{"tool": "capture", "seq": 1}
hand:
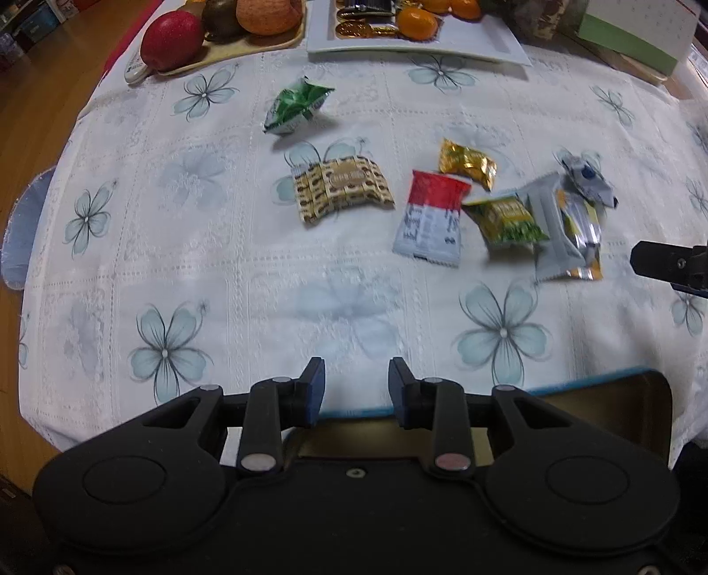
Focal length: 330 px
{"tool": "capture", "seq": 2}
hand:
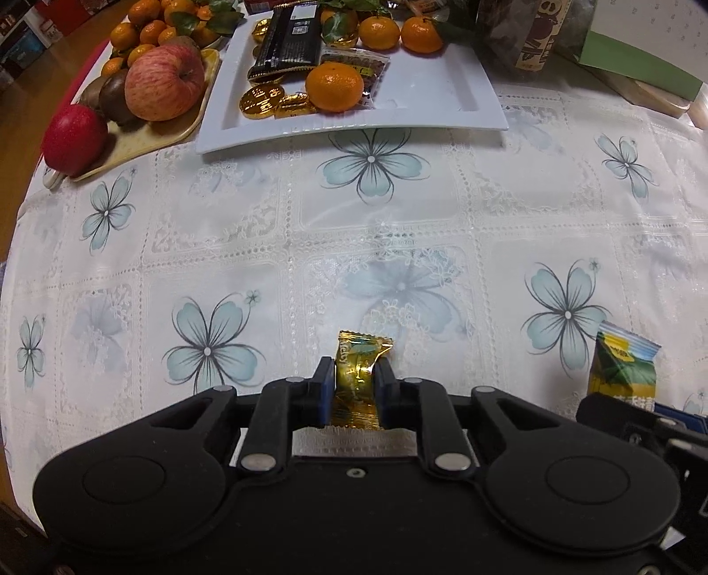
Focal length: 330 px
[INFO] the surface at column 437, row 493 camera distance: 52 mm
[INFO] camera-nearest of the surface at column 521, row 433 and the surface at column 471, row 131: The surface at column 521, row 433
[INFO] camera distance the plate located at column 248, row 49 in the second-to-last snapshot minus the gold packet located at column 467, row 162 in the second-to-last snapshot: 62 mm
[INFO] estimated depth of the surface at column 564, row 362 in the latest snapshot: 191 mm
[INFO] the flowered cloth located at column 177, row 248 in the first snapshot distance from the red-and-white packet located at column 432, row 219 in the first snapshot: 202 mm
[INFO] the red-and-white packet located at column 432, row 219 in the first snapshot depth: 231 mm
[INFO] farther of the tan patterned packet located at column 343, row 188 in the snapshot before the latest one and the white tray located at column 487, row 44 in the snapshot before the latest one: The white tray
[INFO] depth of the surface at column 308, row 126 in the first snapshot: 268 mm
